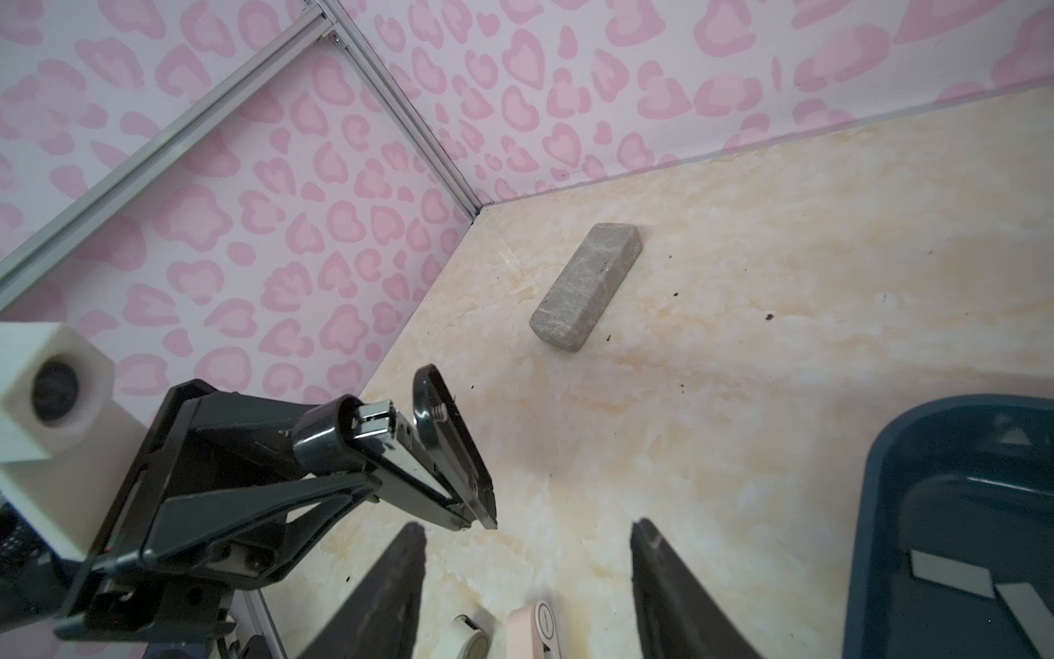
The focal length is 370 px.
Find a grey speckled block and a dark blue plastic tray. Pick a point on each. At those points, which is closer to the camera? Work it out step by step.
Grey speckled block: at (572, 305), depth ≈ 41.6 cm
Dark blue plastic tray: at (957, 497), depth ≈ 20.2 cm
Depths: 20.2 < 41.6
Closer to the camera: dark blue plastic tray
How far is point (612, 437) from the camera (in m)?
0.339
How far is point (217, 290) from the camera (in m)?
0.564
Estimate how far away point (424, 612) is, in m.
0.345
